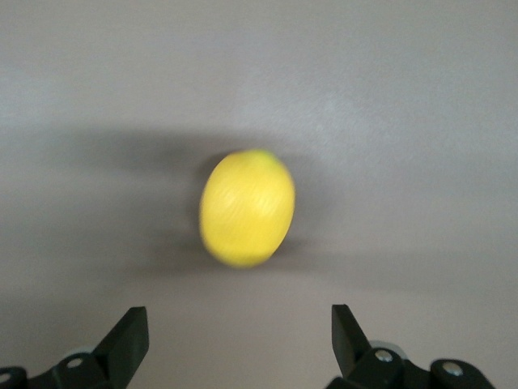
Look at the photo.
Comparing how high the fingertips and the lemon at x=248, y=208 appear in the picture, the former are lower.
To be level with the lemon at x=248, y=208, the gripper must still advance 2.8 centimetres.
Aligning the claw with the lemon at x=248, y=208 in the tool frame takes 0.3 centimetres right and 4.9 centimetres up.
